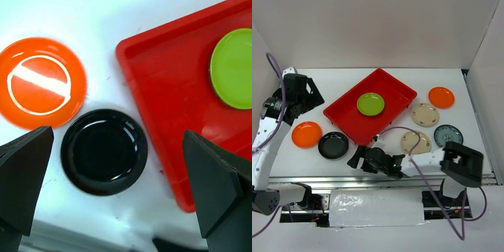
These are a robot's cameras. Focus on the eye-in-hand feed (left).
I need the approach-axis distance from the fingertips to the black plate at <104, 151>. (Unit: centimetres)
Roughly 12.4 cm
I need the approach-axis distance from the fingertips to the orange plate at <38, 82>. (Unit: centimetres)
Roughly 20.1 cm
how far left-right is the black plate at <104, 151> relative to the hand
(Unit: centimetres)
3.1 cm left
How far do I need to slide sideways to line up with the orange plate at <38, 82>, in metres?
0.141 m left
